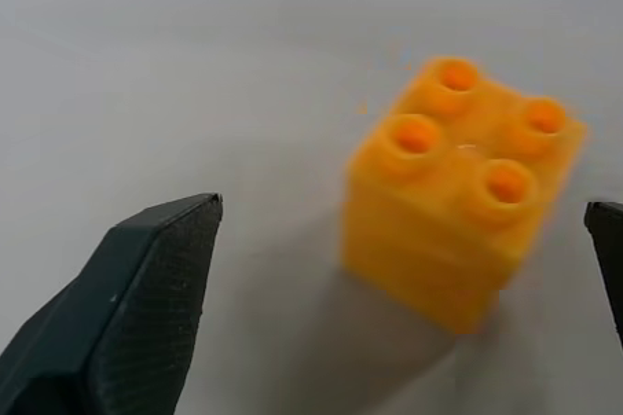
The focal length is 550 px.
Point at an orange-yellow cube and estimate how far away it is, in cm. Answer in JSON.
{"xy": [457, 179], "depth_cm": 9.3}
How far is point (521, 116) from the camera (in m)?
0.098
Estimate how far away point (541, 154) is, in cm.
9.6
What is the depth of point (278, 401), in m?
0.099
